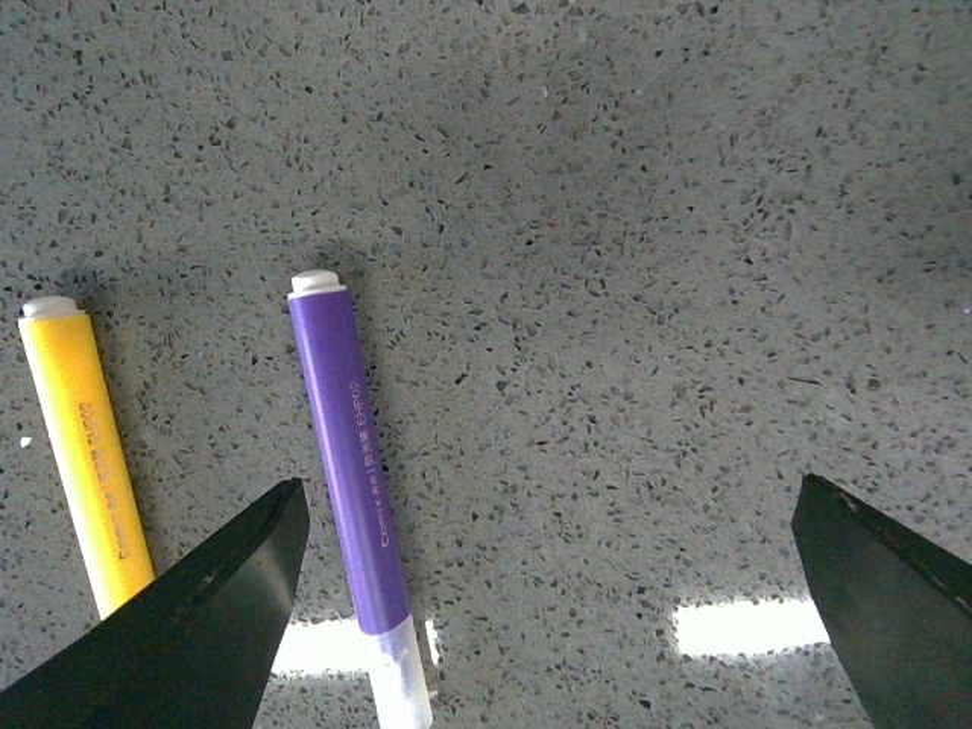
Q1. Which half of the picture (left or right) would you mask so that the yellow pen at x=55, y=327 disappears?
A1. Left

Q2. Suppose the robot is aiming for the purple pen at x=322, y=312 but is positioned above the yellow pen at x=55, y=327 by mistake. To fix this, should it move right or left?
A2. Right

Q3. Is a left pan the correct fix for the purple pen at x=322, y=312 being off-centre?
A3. Yes

